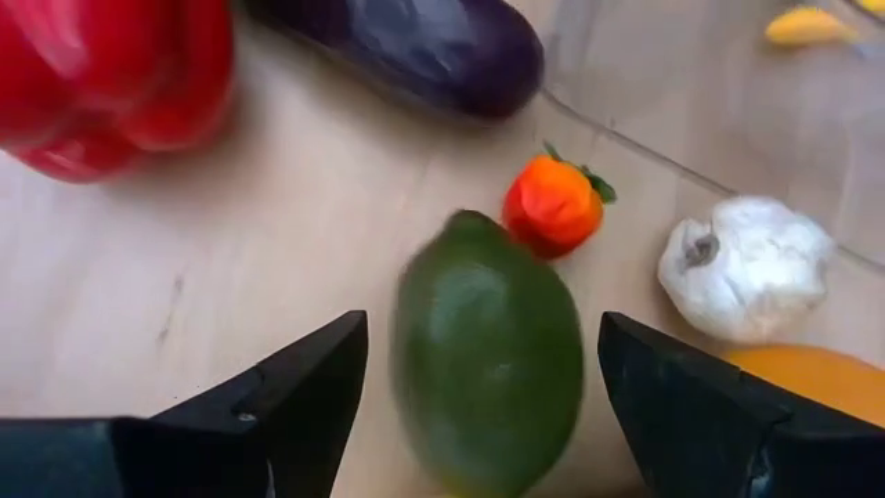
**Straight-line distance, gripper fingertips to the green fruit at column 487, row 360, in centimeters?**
0.9 centimeters.

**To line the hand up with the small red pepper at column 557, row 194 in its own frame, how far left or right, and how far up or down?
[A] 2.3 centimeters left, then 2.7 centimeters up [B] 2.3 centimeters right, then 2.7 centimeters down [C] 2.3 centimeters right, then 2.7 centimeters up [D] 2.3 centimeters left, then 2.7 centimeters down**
[C]

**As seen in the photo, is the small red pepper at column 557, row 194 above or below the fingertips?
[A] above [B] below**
[A]

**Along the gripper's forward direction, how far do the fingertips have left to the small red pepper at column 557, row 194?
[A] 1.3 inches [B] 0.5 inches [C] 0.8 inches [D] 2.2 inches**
[A]

